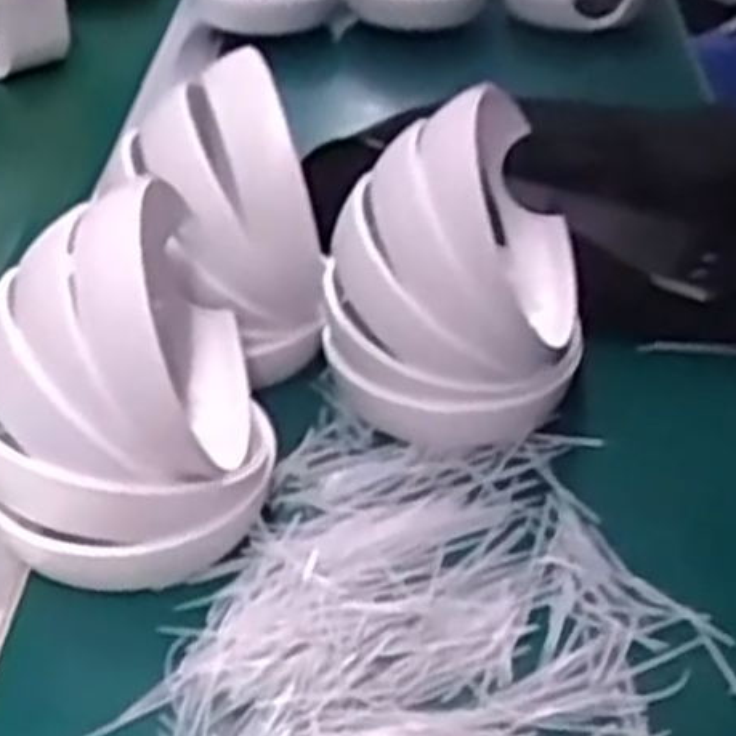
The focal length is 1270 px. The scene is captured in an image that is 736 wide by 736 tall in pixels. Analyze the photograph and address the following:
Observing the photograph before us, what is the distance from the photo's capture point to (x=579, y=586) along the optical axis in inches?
19.33

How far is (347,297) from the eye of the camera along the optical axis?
0.549m

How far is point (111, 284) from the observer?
44.4 cm

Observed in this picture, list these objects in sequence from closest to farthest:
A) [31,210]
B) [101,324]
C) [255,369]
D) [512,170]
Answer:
[101,324] → [255,369] → [512,170] → [31,210]

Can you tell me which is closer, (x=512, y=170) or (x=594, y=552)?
(x=594, y=552)

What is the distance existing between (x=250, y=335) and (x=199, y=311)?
33 mm

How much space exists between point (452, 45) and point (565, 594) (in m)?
0.581

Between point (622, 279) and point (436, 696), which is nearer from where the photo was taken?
point (436, 696)

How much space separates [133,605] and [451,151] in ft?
0.735

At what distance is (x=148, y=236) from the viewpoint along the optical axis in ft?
1.741

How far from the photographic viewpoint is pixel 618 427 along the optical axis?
573mm

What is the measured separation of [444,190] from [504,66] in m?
0.440

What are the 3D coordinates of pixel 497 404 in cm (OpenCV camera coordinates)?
(5.6, 1.6, 54.5)

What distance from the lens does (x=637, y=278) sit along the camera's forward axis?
628 millimetres

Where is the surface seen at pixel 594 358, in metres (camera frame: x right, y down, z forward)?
(0.107, -0.004, 0.599)

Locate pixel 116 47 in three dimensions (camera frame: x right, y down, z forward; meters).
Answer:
(-0.196, -0.249, 1.003)

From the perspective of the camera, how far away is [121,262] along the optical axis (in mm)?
447

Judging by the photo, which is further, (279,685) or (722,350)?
(722,350)

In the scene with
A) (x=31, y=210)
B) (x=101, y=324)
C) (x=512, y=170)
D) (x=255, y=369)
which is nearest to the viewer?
(x=101, y=324)

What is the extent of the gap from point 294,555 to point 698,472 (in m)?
0.194

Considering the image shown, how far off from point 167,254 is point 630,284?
23.4 centimetres

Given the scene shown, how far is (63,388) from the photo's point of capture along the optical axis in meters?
0.444

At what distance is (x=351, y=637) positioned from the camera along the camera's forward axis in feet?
1.537
